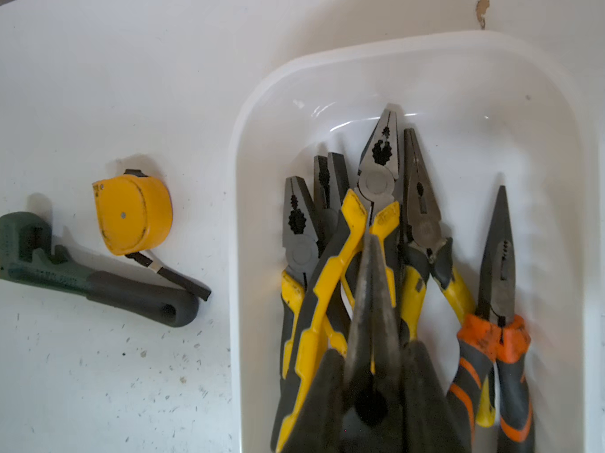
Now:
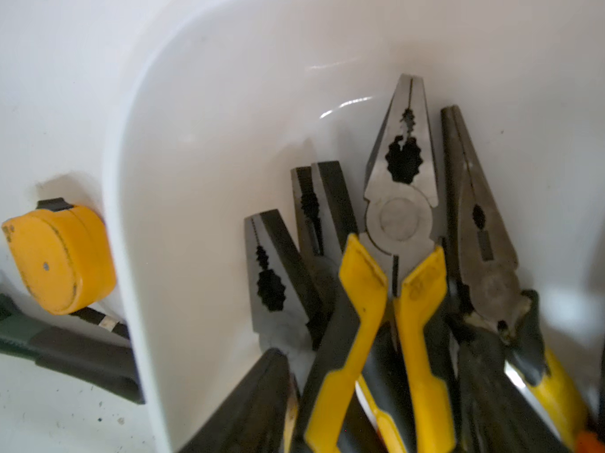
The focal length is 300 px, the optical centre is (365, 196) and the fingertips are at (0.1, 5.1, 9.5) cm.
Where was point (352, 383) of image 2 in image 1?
[342, 268]
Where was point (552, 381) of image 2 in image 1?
[455, 285]
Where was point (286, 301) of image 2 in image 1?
[306, 228]
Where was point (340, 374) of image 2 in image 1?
[336, 259]
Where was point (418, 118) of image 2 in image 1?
[392, 132]
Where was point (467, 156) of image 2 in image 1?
[416, 155]
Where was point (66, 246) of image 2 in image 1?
[145, 200]
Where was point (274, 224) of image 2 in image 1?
[303, 184]
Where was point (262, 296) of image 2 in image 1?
[291, 225]
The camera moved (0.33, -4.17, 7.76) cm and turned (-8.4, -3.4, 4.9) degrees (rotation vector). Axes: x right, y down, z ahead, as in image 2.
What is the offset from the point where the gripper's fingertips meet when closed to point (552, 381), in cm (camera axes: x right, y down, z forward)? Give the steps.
In image 1: (455, 285)
Lens distortion: small
Without the rotation = (455, 285) rotated by (8.4, 3.4, -4.9) degrees = (477, 232)
Disparity in y = 232 - 381 = -149 px
Pixels from centre = 232 - 196 = 36 px
Depth = (focal length · move down - pixels from centre · move ahead) / disparity = (300 · (-4.17) - 36 · 7.76) / (-149) = (-1251 - 279.36) / (-149) = -1530.36 / (-149) = 10.3 cm
Right of the camera ≈ 6.4 cm
Down from the camera ≈ 6.0 cm
Offset = (right, down, depth) - fingertips = (6.4, 6.0, 10.3) - (0.1, 5.1, 9.5) = (6.3, 0.9, 0.8) cm
Between the fingers? no
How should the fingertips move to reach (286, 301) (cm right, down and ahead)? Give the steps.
In image 1: (306, 228)
Lens distortion: small
Without the rotation = (306, 228) rotated by (8.4, 3.4, -4.9) degrees = (326, 188)
Disparity in y = 188 - 301 = -113 px
Pixels from centre = 188 - 196 = -8 px
Depth = (focal length · move down - pixels from centre · move ahead) / disparity = (300 · (-4.17) - (-8) · 7.76) / (-113) = (-1251 - (-62.08)) / (-113) = -1188.92 / (-113) = 10.5 cm
Right of the camera ≈ -2.8 cm
Down from the camera ≈ 3.4 cm
Offset = (right, down, depth) - fingertips = (-2.8, 3.4, 10.5) - (0.1, 5.1, 9.5) = (-2.9, -1.7, 1.0) cm
Between the fingers? no
